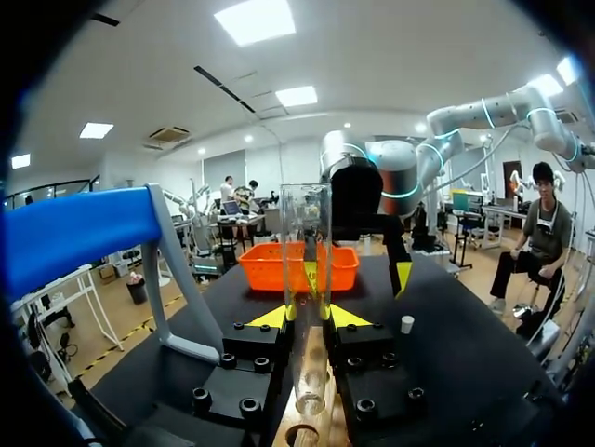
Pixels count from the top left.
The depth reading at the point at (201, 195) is 10 ft.
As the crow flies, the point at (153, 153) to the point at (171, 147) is 2 ft.
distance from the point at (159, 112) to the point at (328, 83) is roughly 9 ft
